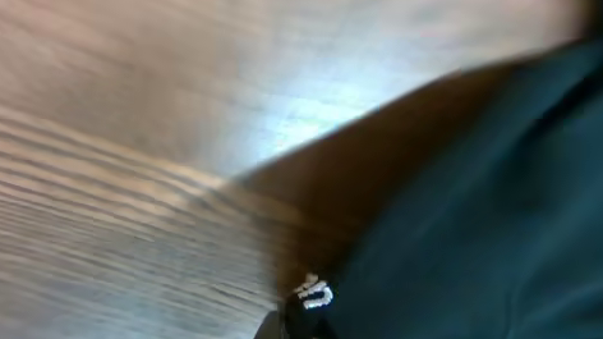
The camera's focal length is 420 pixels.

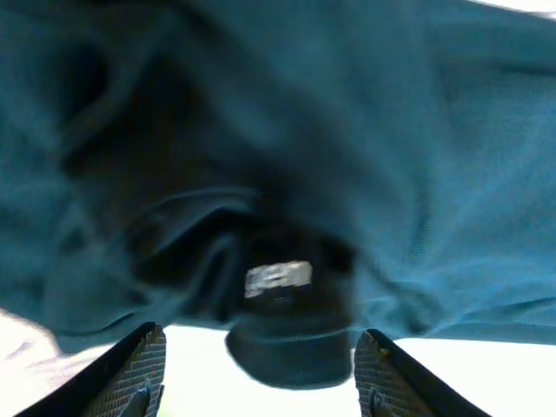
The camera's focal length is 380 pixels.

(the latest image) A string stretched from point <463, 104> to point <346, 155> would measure 4.8 cm.
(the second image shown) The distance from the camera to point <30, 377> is 24.9 cm.
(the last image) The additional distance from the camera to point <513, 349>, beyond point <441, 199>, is 9.8 cm.
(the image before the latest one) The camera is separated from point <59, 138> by 20.7 cm.
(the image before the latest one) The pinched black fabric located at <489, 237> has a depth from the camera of 24.1 cm.
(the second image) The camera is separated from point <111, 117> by 13.6 cm.
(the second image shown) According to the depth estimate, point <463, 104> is 14.6 cm from the camera.
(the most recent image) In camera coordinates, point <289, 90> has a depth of 13.8 cm.
